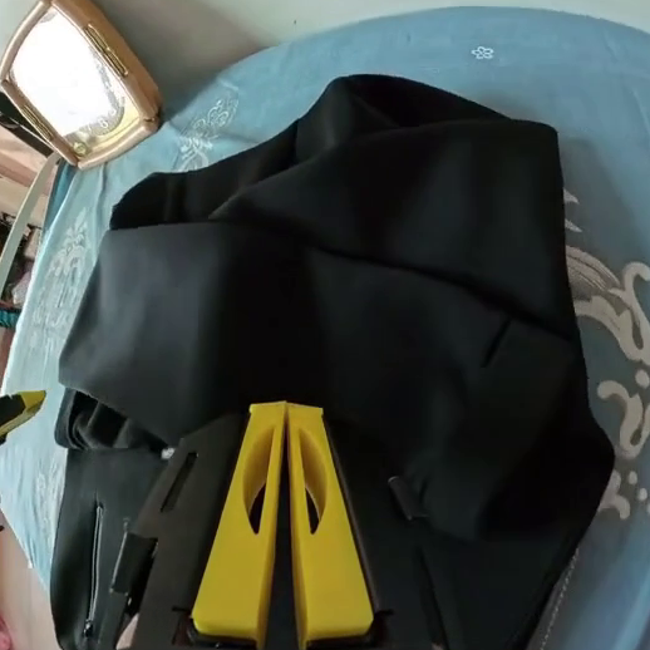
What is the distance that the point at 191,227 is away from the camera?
15.61 inches

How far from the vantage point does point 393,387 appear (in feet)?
0.952

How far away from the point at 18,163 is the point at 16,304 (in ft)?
4.363

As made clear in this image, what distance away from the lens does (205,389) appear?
13.32 inches

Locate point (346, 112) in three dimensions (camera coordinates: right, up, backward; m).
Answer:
(0.027, 0.228, -0.353)

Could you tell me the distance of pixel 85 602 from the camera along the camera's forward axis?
406 mm

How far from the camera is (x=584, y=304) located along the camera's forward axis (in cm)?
27.8

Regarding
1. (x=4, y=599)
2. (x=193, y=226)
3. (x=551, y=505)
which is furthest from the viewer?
(x=4, y=599)

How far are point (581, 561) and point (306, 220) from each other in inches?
15.58

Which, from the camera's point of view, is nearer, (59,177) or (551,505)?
(551,505)

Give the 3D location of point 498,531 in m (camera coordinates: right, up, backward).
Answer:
(0.133, -0.141, -0.212)

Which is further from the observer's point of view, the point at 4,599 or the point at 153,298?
the point at 4,599

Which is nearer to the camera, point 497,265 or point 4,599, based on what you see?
point 497,265

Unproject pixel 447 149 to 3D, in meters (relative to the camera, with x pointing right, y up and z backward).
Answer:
(0.116, 0.170, -0.316)

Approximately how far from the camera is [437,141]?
1.054ft

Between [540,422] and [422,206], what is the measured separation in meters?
0.204

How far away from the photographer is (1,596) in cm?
208.9

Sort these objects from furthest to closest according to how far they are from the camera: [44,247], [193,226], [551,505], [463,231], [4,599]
[4,599] → [44,247] → [193,226] → [463,231] → [551,505]

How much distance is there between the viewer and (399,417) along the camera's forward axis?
0.918 feet

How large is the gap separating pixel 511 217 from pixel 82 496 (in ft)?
2.439

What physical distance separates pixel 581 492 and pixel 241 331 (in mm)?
333

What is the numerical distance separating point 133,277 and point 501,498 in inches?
19.28

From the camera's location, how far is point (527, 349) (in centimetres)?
24.3
